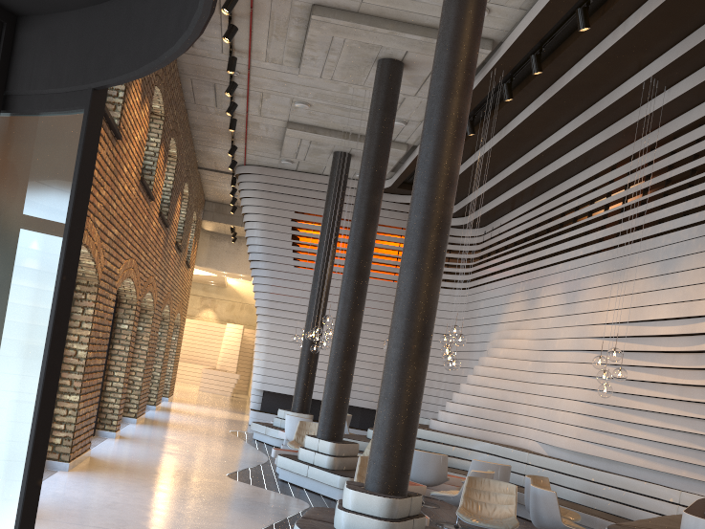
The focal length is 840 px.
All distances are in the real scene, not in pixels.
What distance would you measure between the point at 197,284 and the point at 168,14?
38.5 meters

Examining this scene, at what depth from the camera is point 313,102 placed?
48.8 ft

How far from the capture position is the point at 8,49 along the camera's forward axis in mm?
2993

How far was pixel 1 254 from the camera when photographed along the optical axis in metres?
2.92

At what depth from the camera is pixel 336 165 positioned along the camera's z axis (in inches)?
678

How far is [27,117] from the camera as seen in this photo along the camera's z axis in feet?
9.77

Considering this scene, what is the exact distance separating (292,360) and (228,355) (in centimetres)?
1529

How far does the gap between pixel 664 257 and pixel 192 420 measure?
11.8 m

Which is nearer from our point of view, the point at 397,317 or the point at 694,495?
the point at 397,317

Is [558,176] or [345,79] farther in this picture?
[558,176]

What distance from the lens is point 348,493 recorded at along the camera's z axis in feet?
22.7

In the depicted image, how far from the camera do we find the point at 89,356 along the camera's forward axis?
9.78 m

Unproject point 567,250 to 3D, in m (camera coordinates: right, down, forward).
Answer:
(3.41, -0.21, 13.71)

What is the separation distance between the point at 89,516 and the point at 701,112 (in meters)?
8.05

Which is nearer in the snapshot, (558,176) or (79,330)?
(79,330)

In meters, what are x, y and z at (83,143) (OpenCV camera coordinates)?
(-0.87, -0.39, 2.74)

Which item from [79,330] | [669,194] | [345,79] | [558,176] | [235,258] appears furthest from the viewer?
[235,258]

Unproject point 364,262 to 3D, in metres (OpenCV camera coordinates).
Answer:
(0.17, -0.02, 11.62)

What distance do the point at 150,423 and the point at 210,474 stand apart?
5951 mm

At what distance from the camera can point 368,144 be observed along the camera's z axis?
11848mm

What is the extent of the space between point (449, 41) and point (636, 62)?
381 cm

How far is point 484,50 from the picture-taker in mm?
11213

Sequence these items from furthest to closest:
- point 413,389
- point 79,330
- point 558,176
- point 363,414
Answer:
1. point 363,414
2. point 558,176
3. point 79,330
4. point 413,389
